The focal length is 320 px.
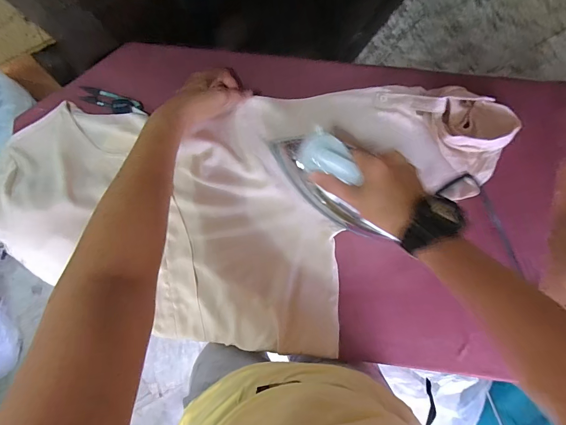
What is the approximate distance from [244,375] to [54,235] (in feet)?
1.144

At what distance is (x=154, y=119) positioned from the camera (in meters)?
0.353

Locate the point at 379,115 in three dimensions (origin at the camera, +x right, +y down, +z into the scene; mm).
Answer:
(143, -148, 505)

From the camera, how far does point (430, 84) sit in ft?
1.687

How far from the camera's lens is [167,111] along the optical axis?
35.5 centimetres

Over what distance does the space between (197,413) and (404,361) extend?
35.2 centimetres

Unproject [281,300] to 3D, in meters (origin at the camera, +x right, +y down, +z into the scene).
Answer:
(-0.005, 0.140, 0.506)

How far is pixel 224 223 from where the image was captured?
0.497 meters

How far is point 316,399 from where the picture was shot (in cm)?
36.5

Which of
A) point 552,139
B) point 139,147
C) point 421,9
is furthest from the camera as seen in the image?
point 421,9

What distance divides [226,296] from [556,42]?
0.703 m

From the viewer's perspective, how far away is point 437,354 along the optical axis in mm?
549

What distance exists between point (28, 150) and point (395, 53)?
3.149 feet

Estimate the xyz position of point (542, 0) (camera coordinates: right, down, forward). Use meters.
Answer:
(0.425, -0.352, 0.582)

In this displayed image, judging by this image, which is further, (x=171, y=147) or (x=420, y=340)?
(x=420, y=340)

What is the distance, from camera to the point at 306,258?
0.508 metres

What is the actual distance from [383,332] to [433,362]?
0.280 feet

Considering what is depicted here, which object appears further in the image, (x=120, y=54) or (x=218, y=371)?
(x=218, y=371)

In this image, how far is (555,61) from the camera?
617 millimetres

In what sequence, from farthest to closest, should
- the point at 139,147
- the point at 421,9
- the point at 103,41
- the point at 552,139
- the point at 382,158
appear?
the point at 421,9 > the point at 552,139 > the point at 103,41 > the point at 382,158 > the point at 139,147

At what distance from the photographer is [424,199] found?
35.3cm

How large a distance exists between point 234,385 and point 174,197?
288 mm

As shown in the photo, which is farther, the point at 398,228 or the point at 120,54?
the point at 120,54
